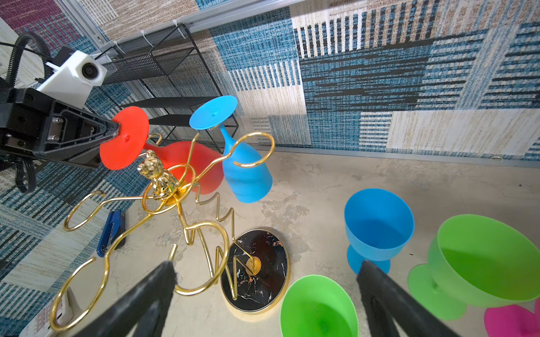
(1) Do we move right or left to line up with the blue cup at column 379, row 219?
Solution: The answer is right.
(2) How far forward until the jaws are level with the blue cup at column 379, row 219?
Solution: 17cm from the fingertips.
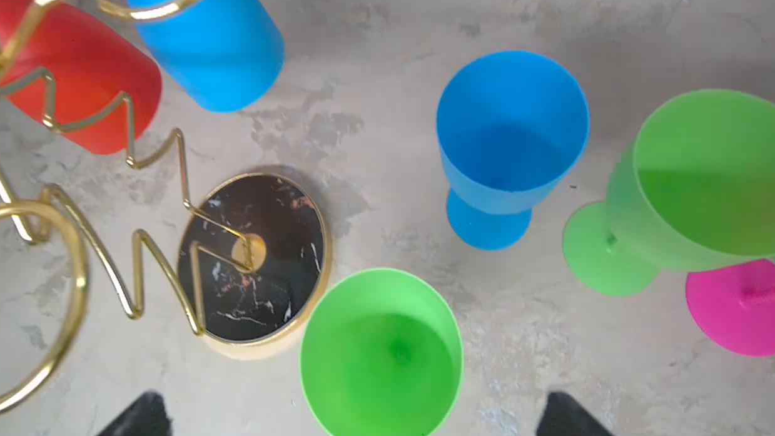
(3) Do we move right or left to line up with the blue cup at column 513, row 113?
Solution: The answer is right.
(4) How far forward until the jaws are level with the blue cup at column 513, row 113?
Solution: 21cm from the fingertips.
